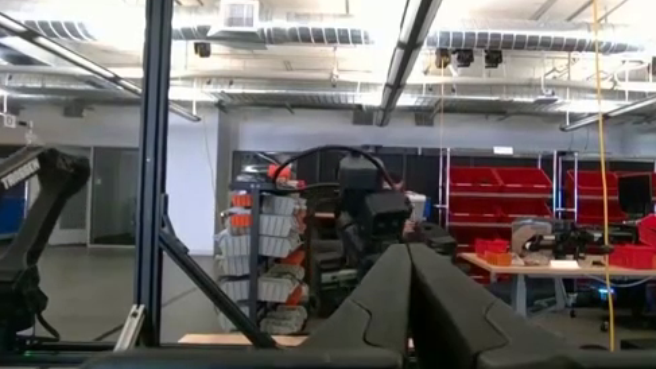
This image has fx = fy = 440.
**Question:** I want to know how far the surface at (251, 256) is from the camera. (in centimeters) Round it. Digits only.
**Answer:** 261

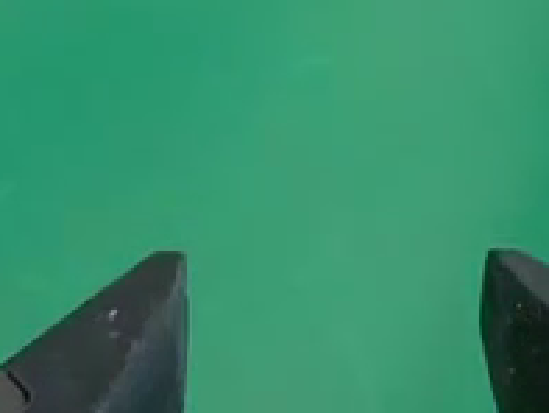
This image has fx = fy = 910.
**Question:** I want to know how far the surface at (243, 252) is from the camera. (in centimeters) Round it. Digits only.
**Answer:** 28

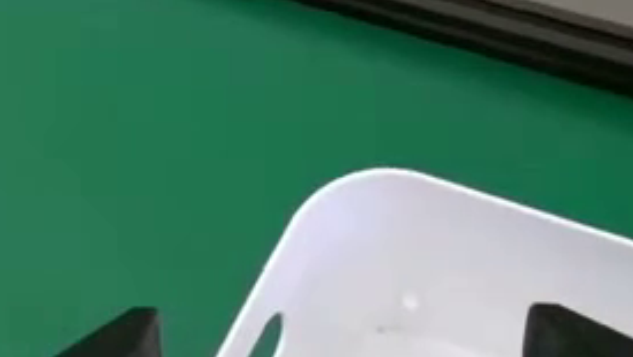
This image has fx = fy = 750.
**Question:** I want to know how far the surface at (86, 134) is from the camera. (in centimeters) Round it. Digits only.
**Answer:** 30

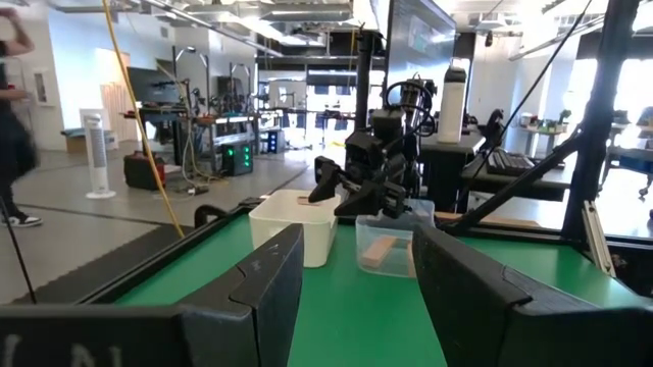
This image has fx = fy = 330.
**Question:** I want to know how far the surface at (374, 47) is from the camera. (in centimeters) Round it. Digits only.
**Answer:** 126

